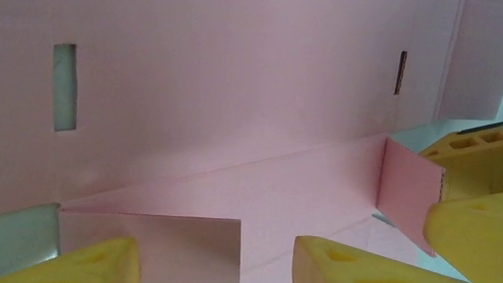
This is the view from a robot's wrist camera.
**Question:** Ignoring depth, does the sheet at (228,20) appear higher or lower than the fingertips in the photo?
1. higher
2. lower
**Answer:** 1

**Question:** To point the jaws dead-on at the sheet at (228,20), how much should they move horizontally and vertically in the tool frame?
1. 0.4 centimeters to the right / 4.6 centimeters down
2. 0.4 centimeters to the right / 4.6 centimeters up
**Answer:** 2

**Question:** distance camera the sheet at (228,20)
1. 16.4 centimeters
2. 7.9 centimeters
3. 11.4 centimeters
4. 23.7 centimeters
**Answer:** 3

